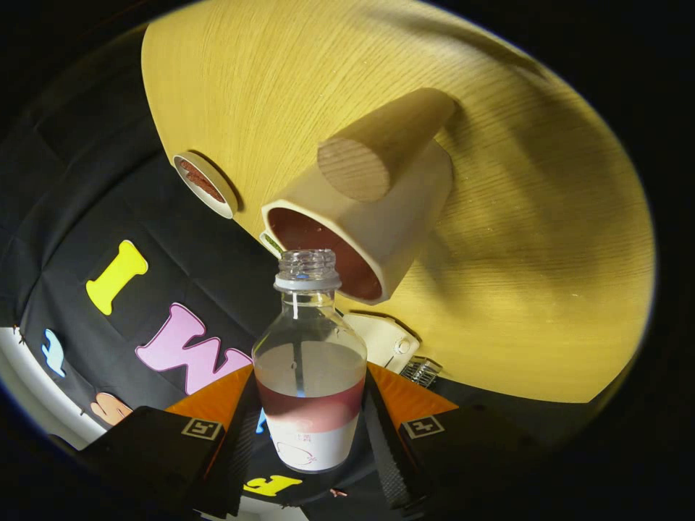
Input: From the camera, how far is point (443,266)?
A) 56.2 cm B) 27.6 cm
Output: B
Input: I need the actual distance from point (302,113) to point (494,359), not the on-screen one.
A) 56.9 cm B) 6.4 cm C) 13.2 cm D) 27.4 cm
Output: A
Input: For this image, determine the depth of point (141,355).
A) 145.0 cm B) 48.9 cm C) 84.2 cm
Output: B
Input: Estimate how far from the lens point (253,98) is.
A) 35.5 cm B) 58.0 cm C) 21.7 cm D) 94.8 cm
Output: C
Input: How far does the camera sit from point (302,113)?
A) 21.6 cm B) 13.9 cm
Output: A
